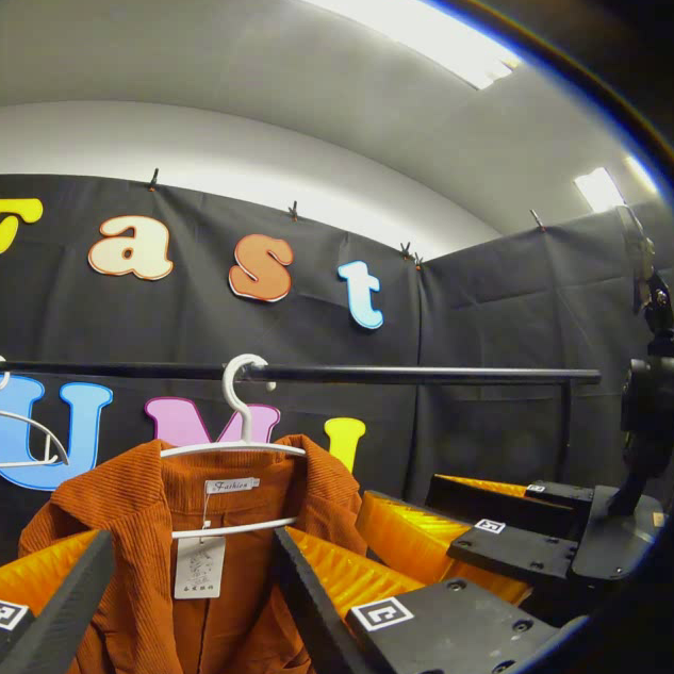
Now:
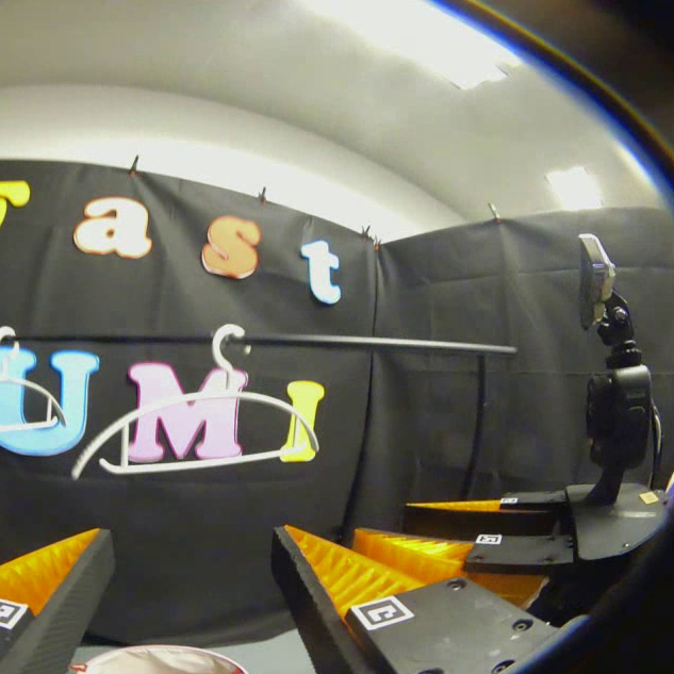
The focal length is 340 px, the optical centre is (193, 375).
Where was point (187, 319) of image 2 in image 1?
[213, 348]
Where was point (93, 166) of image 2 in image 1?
[110, 181]
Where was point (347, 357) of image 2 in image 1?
[390, 390]
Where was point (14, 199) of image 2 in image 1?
[26, 216]
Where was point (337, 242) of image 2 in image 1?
[376, 261]
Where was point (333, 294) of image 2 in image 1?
[375, 319]
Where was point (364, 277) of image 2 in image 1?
[407, 299]
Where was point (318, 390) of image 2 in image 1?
[359, 427]
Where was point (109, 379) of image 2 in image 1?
[123, 414]
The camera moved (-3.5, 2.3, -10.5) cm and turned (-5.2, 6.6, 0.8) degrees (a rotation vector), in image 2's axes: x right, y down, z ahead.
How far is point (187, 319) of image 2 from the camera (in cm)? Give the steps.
In image 1: (213, 348)
Lens distortion: too large to triangulate
Depth ~ 98.4 cm
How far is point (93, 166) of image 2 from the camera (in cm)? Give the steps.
In image 1: (110, 181)
Lens distortion: too large to triangulate
Depth ~ 93.6 cm
